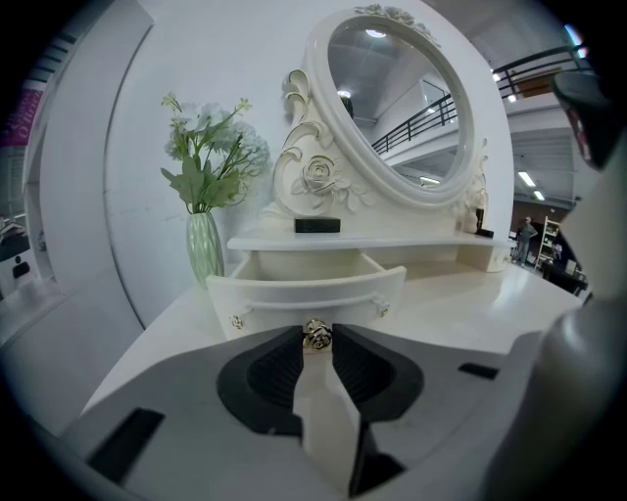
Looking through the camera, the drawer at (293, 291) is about 0.102 m away.
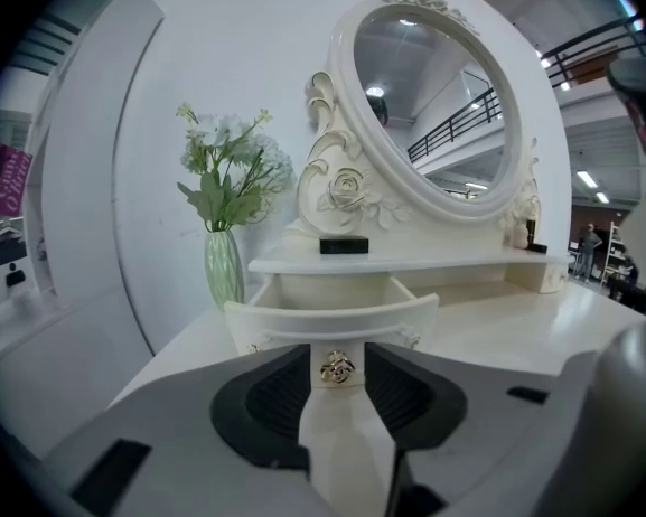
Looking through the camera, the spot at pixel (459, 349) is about 0.141 m away.
